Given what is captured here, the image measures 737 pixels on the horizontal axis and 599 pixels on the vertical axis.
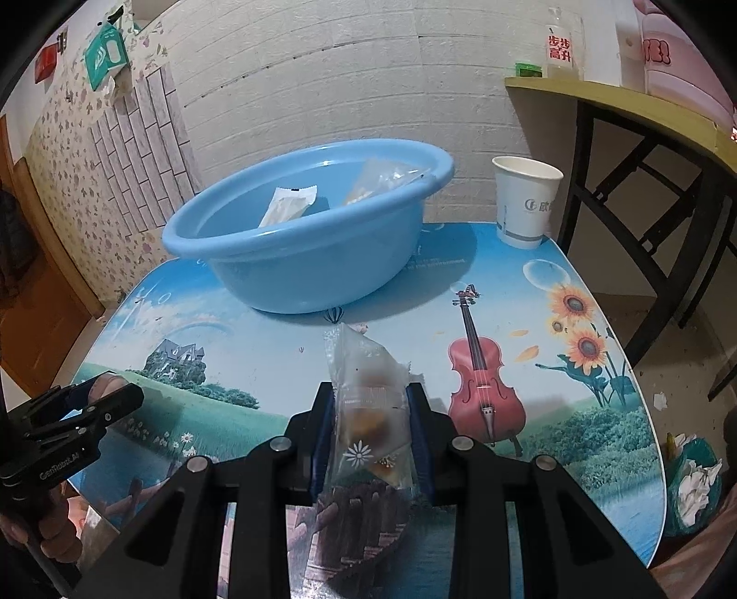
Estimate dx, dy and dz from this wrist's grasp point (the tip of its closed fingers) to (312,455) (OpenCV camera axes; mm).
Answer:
(-17, 3, -57)

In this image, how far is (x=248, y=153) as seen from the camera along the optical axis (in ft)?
2.172

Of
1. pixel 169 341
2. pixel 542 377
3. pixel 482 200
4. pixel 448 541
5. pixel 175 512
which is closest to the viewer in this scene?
pixel 175 512

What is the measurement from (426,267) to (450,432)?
19.1 cm

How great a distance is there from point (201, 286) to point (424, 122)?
607mm

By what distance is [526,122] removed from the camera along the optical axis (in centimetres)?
49.1

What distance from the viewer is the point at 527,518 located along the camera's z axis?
0.051m

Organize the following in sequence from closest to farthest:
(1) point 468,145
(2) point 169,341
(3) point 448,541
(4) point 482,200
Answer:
(3) point 448,541
(2) point 169,341
(1) point 468,145
(4) point 482,200

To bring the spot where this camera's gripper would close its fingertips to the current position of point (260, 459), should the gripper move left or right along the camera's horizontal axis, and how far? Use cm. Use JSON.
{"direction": "left", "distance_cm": 3.1}

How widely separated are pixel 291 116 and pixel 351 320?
0.662 meters

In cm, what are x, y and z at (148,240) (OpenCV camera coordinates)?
(-99.6, -33.9, 94.6)

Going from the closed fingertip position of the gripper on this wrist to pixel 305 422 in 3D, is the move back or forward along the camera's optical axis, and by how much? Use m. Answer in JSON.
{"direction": "back", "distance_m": 0.042}

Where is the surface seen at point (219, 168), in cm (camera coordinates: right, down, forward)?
(-46.4, -45.9, 69.9)

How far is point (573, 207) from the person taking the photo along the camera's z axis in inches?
20.22

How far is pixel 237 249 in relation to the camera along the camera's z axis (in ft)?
0.424

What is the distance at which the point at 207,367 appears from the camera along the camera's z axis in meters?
0.198

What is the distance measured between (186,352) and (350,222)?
193mm

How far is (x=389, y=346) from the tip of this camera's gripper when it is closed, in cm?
6.5

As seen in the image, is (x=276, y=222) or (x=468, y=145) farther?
(x=468, y=145)

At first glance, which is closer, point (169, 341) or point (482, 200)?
point (169, 341)

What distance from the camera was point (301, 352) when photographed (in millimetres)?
198

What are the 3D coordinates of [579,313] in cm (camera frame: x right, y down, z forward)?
(17.3, -0.3, 18.5)

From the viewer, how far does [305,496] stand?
6.1cm

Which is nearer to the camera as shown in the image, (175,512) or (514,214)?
(175,512)

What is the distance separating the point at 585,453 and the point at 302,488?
152 millimetres

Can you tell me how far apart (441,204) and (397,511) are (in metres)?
0.748

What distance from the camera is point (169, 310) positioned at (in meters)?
0.268
